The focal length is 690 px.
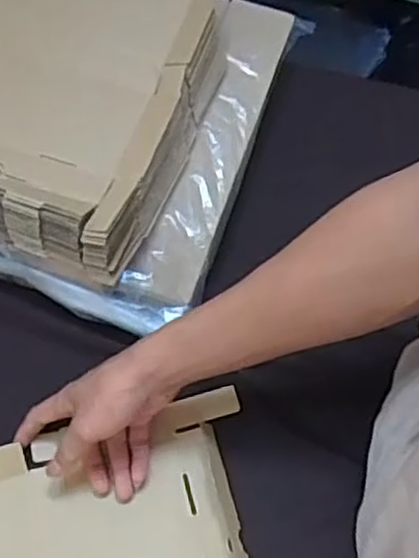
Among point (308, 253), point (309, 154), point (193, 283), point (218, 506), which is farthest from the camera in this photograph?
point (309, 154)

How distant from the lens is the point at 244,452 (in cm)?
59.3

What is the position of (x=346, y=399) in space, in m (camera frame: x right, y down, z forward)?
(0.114, 0.101, 0.587)

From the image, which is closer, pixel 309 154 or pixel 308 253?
pixel 308 253

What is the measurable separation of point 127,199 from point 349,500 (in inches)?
12.13

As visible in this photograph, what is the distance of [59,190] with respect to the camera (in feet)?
1.912

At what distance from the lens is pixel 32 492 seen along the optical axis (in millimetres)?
579

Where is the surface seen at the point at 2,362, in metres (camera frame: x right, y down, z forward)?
(-0.193, 0.077, 0.631)

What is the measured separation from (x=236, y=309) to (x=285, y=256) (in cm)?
4.9

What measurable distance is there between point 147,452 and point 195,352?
14.1cm

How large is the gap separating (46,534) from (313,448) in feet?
0.773

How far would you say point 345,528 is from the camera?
57.2 cm

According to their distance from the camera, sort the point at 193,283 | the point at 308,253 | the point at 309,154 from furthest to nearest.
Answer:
the point at 309,154 > the point at 193,283 > the point at 308,253

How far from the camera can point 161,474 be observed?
1.925 ft

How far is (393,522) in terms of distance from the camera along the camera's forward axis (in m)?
0.477

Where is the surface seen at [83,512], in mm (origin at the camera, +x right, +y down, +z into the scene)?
(-106, 198, 577)

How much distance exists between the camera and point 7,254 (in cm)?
61.4

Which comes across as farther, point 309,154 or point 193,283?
point 309,154

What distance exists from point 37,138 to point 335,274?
31.9 cm

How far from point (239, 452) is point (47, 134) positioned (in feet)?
1.076

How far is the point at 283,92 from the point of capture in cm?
70.8

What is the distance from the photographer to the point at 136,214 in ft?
1.947
